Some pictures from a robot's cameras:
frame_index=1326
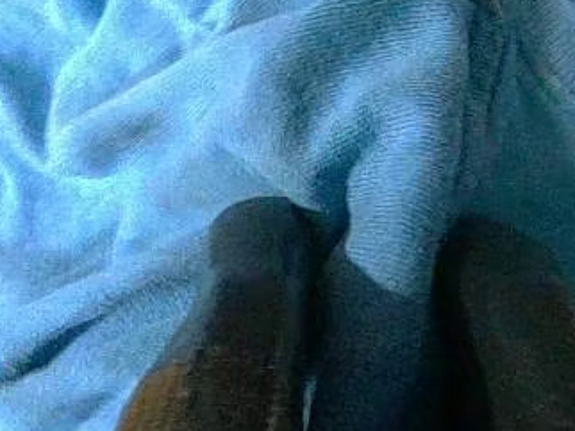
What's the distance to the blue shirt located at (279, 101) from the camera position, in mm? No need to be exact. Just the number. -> 93
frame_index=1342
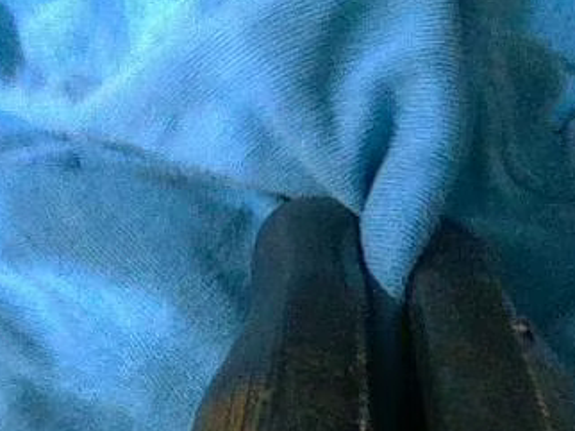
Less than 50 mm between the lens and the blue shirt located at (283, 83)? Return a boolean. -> false
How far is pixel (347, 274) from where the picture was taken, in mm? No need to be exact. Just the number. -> 76
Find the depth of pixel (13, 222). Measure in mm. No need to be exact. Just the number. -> 109
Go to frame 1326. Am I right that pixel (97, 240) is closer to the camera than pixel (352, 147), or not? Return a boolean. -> false
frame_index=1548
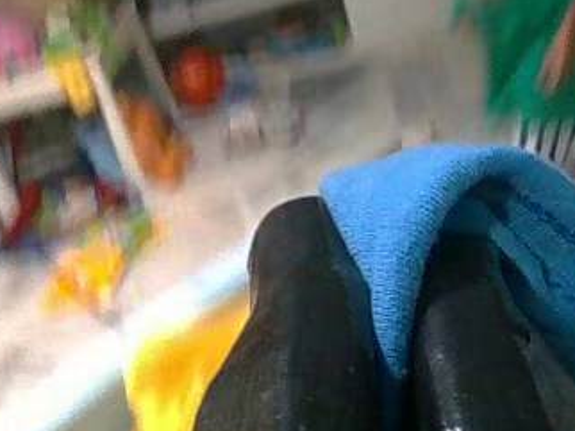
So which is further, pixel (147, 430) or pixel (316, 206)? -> pixel (147, 430)
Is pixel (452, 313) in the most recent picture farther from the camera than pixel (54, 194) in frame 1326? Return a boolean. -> false
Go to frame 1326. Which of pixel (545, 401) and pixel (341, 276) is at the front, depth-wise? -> pixel (545, 401)
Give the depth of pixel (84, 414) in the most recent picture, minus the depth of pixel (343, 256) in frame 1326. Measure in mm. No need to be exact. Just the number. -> 320
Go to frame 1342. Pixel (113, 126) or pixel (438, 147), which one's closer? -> pixel (438, 147)
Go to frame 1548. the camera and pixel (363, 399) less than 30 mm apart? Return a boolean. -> false
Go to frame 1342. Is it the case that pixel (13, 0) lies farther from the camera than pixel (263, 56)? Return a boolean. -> true
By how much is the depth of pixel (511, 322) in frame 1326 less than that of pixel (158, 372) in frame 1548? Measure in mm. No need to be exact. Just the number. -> 328
